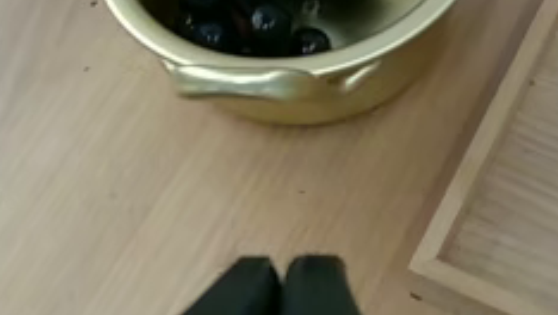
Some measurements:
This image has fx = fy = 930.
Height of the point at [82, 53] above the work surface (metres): 0.000
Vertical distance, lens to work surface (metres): 0.348
